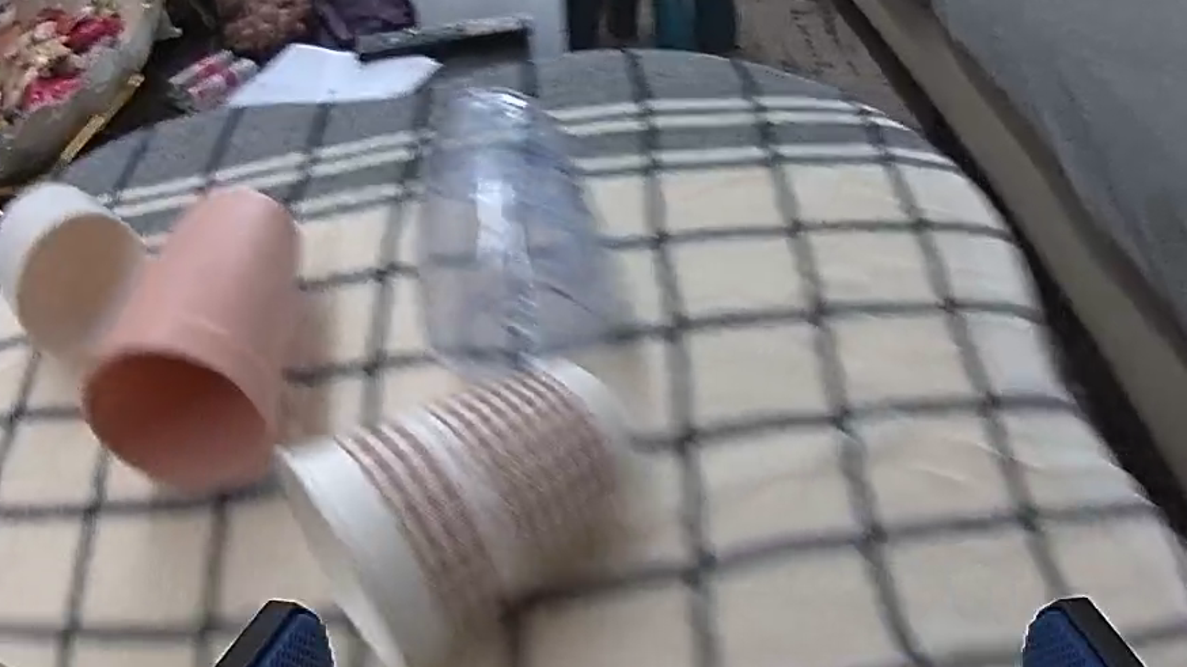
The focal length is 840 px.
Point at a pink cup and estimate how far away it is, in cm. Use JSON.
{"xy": [185, 387], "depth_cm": 27.3}
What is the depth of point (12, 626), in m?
0.230
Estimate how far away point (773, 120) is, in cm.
44.4
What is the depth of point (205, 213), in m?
0.294
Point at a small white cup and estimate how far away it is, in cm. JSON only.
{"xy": [64, 260], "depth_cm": 29.0}
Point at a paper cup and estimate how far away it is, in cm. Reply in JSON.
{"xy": [433, 516], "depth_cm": 21.1}
